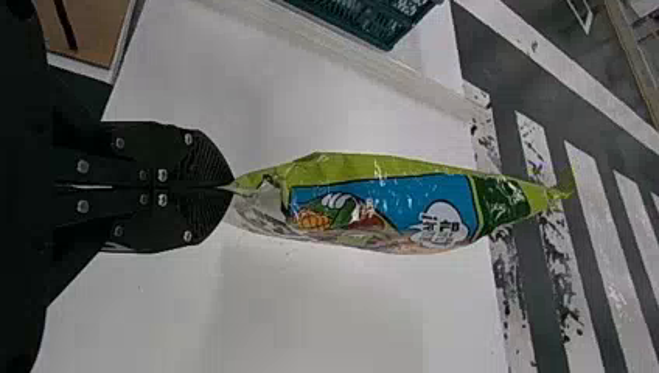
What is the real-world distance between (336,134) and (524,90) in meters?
2.947

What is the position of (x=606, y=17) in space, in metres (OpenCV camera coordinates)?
(4.731, -2.912, 5.828)

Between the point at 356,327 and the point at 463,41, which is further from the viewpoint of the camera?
the point at 463,41

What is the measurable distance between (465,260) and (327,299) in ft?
0.893

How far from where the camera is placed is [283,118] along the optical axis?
0.454 meters

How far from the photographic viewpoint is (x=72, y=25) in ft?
3.031

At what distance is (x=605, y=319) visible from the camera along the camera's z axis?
2291 millimetres

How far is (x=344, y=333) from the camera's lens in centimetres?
39.7

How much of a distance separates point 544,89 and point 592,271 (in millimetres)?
1669

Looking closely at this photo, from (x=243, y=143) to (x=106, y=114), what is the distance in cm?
14.1

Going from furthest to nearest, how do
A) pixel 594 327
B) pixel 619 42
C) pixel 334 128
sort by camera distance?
pixel 619 42 → pixel 594 327 → pixel 334 128

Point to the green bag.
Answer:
(381,204)

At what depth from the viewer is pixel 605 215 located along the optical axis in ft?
9.510

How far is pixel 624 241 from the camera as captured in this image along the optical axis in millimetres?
2932

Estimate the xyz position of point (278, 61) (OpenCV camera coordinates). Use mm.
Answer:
(-80, -177, 482)

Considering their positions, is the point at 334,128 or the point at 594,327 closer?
the point at 334,128

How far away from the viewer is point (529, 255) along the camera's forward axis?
2.045 metres

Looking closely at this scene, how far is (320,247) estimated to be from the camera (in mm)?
420
